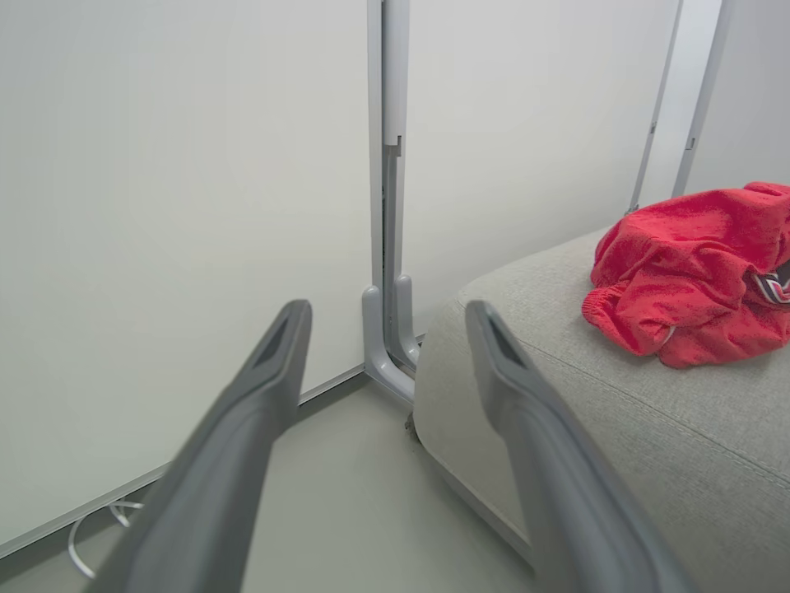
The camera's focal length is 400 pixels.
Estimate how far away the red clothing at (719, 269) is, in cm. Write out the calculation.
Physical size ≈ 15.0 cm
Opposite edges: (705, 192), (736, 359)
Size in the image = √((736 - 705)² + (359 - 192)²) = 170 px
Depth = focal length · physical size / size in the image = 400 · 15.0 / 170 = 35.3 cm
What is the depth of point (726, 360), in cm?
33.9
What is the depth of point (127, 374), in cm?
52.4
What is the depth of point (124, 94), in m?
0.427
